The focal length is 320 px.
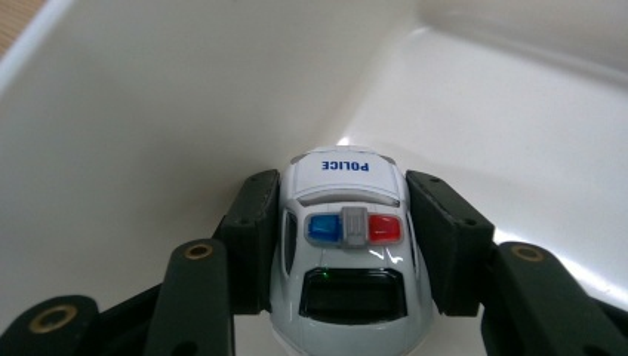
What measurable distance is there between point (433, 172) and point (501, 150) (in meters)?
0.025

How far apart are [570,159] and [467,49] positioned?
55 millimetres

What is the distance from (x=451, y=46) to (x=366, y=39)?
37mm

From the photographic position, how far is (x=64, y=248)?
0.222 feet

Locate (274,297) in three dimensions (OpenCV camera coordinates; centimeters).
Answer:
(-1.0, 3.0, 8.0)

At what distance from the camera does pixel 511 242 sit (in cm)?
7.1

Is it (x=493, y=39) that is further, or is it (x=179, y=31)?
(x=493, y=39)

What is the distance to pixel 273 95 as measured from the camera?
0.308ft

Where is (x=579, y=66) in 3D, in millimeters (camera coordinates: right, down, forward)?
(96, -40, 115)

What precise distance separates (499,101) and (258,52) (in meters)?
0.092

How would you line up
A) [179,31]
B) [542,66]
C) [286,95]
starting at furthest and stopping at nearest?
[542,66], [286,95], [179,31]

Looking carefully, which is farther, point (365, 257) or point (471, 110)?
point (471, 110)

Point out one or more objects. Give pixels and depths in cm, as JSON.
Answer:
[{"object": "white bin", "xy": [150, 111], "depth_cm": 6.6}, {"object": "white toy police car", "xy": [344, 252], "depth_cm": 7.8}]

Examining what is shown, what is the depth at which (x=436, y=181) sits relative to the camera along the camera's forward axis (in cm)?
9.7

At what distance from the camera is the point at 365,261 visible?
0.077 m

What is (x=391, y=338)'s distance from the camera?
72 mm

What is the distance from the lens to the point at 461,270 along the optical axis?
7.3 centimetres

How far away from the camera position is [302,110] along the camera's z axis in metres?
0.109
